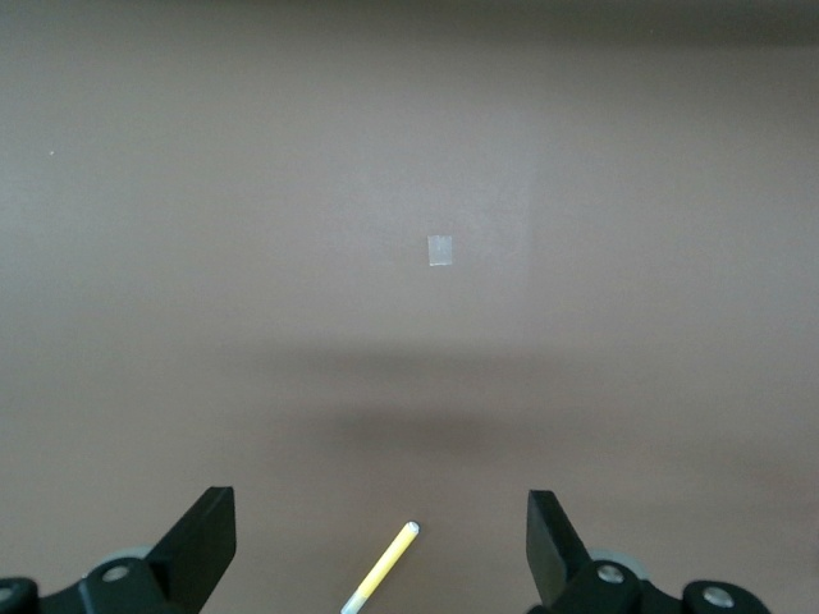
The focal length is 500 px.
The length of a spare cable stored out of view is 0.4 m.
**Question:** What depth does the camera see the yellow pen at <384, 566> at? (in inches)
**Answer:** 20.9

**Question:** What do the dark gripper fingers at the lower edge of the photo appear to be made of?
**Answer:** They appear to be made of black plastic or dark-coated metal, with metallic fasteners.

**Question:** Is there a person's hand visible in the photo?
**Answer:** No, there is not.

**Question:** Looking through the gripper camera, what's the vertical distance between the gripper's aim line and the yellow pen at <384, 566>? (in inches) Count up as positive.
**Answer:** -9.5

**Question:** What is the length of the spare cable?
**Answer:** 0.4 m

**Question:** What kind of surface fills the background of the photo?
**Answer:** A plain, smooth, greyish-brown surface

